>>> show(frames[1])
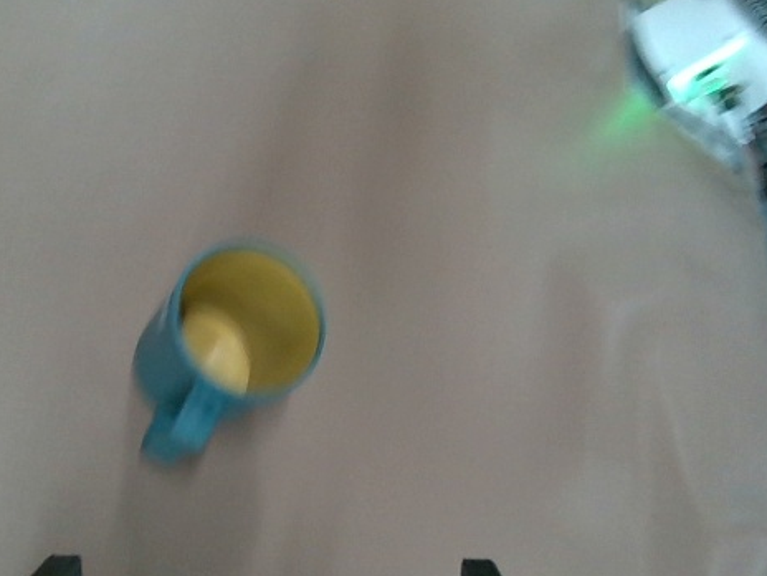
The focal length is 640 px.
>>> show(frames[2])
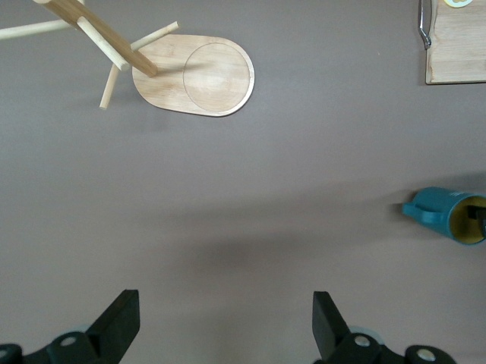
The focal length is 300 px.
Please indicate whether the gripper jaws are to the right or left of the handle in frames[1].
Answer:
Right
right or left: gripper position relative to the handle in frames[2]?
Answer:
Left
